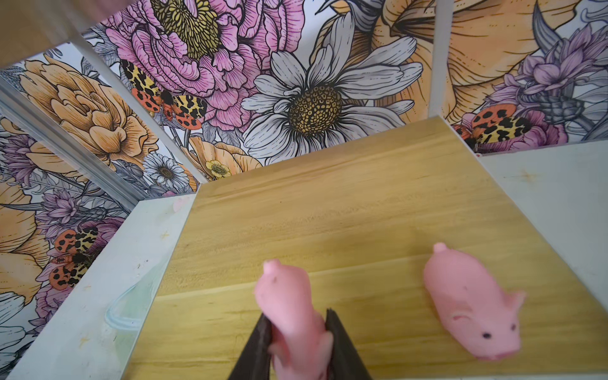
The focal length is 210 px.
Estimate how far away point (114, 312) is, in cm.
41.7
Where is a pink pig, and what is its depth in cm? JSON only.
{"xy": [476, 309], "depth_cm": 9.4}
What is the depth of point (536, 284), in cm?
11.3
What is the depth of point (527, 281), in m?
0.115
